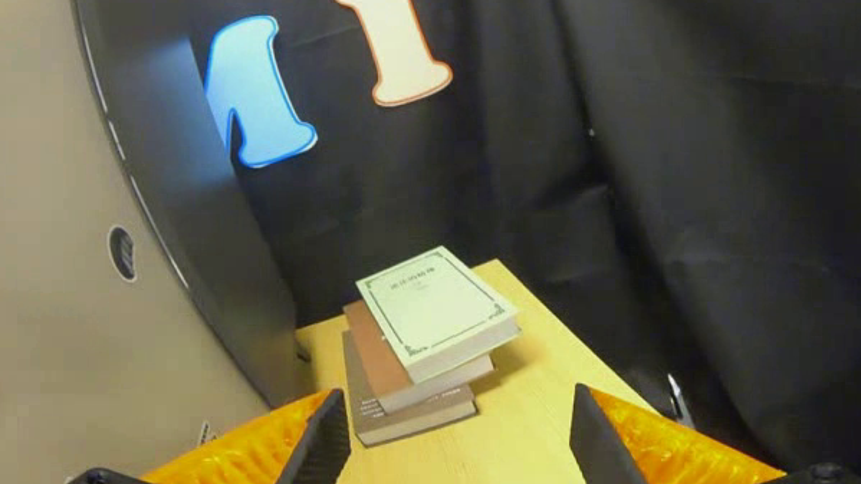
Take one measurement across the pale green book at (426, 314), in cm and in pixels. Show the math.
Physical size ≈ 16.2 cm
Endpoints: (383, 335), (487, 285)
Size in the image = sqrt((487 - 383)^2 + (335 - 285)^2) = 115 px
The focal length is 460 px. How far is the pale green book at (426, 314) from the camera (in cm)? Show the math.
Distance = focal length * physical size / size in the image = 460 * 16.2 / 115 = 64.8 cm
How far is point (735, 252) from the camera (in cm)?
66.1
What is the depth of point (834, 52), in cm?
43.2
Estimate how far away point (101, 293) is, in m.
0.216
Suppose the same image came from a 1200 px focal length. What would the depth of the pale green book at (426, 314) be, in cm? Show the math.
Distance = focal length * physical size / size in the image = 1200 * 16.2 / 115 = 169.0 cm
